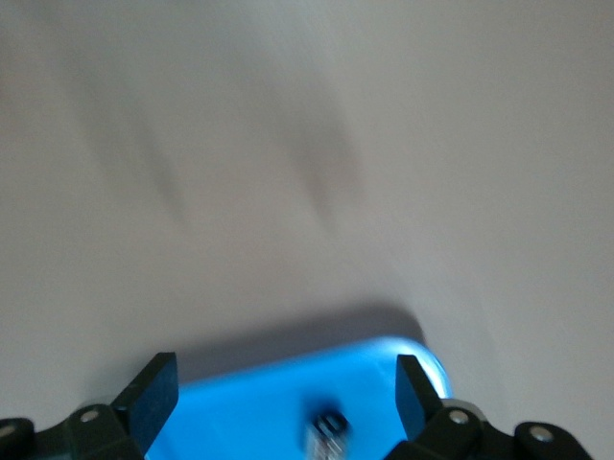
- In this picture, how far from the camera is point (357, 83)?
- Depth: 22.8 cm.
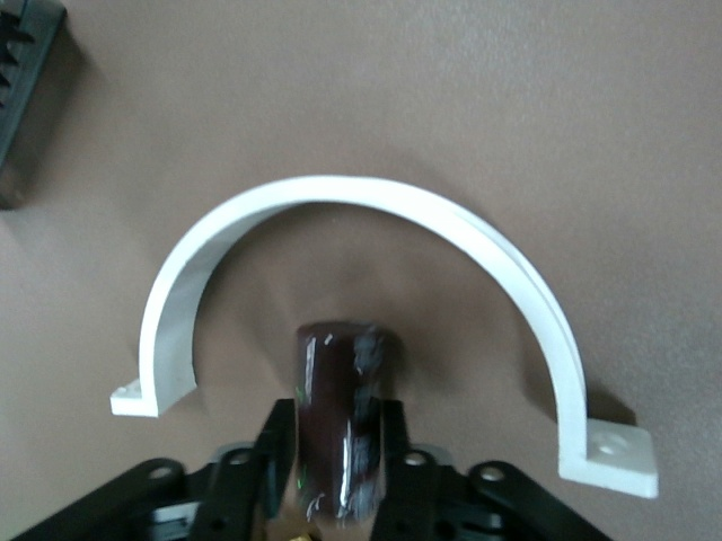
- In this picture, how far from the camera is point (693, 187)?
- Depth: 12.3 cm.
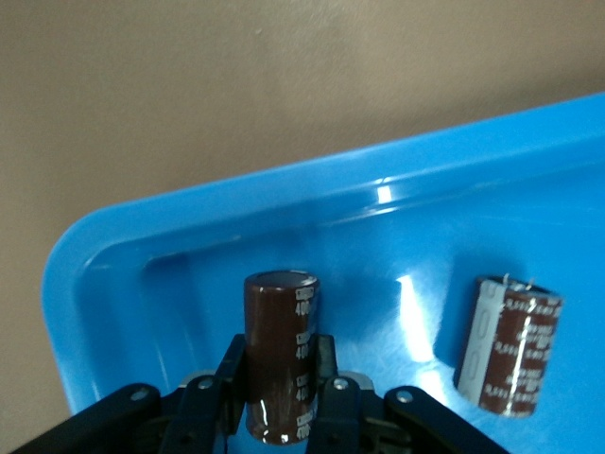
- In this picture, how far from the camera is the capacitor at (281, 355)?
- Depth: 13.2 cm.
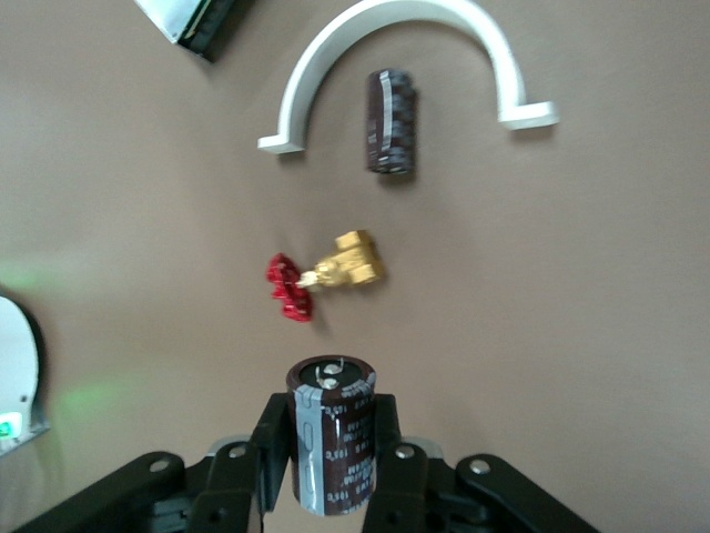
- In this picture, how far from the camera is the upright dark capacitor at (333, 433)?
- Depth: 13.1 cm.
